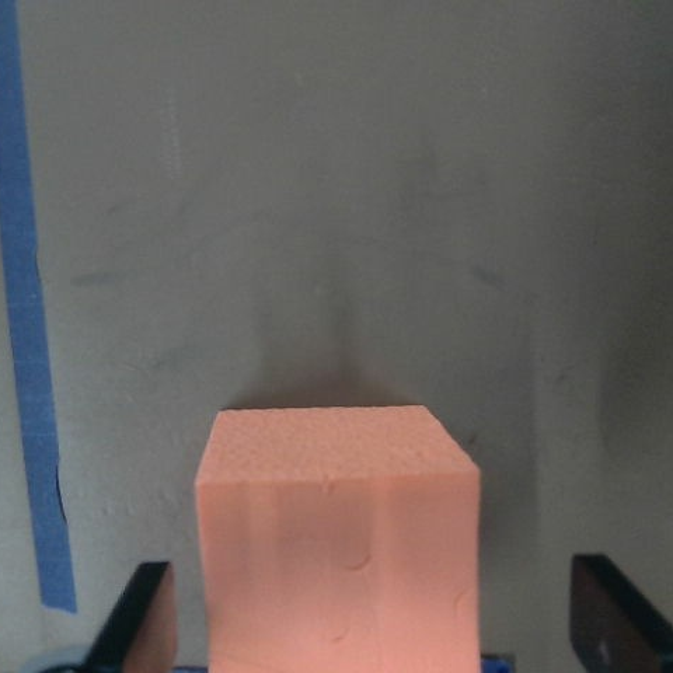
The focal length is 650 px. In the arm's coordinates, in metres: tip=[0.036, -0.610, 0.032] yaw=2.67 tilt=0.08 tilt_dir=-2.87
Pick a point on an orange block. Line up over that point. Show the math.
Orange block: at (340, 512)
Going straight down, the gripper lands at: (368, 573)
Offset right in the image ≈ -0.009 m
Offset up in the image ≈ 0.024 m
Image right, in the arm's axes = (cos(yaw), sin(yaw)) = (cos(2.67), sin(2.67)) = (-0.891, 0.454)
Image up, in the arm's axes = (-sin(yaw), cos(yaw)) = (-0.454, -0.891)
Move = offset right × image right + offset up × image up = -0.009 × (-0.891, 0.454) + 0.024 × (-0.454, -0.891) = (-0.003, -0.025) m
Target = tip + move = (0.036, -0.610) + (-0.003, -0.025) = (0.033, -0.635) m
Distance to move = √((-0.003)² + (-0.025)²) = 0.025 m
Lined up already (within 0.02 m)? 0.025 ≥ 0.02, so no
